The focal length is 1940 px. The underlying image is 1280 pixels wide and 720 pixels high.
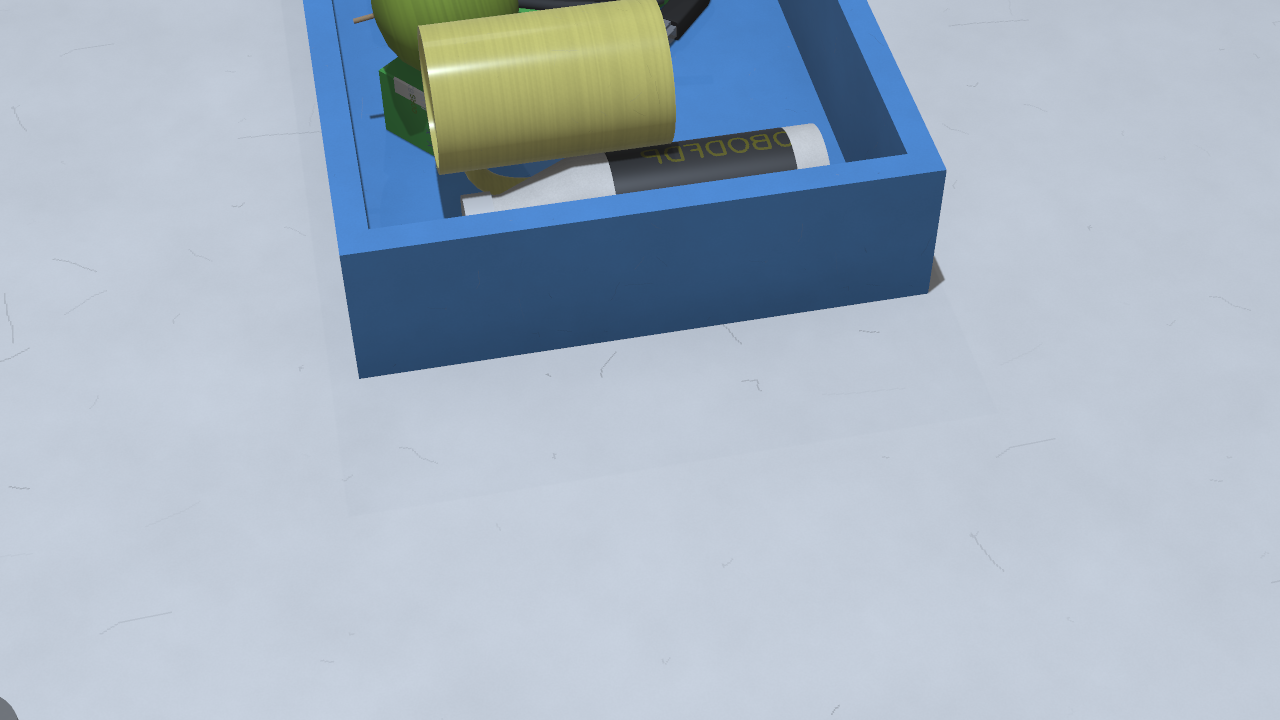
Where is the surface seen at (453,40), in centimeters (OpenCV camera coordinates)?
(-8.0, -13.8, 83.4)

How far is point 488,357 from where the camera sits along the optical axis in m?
0.856

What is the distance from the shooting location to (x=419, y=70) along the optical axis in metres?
0.912

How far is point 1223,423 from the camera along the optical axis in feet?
2.725

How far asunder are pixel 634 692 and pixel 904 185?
25.0 cm

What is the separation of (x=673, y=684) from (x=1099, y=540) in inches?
7.37

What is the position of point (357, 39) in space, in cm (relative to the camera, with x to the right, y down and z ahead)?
(-14.7, -16.7, 100.8)

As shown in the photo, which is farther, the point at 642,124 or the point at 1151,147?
the point at 1151,147

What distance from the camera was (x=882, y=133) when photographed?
0.871 metres

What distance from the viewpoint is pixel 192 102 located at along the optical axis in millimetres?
978

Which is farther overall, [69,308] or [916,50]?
[916,50]

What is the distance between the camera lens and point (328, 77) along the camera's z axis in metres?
0.873

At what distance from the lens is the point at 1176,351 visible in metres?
0.860

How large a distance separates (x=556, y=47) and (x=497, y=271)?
10.1 centimetres

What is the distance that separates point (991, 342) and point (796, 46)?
222 millimetres

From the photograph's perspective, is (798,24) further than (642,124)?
Yes

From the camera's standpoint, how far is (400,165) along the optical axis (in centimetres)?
94.1
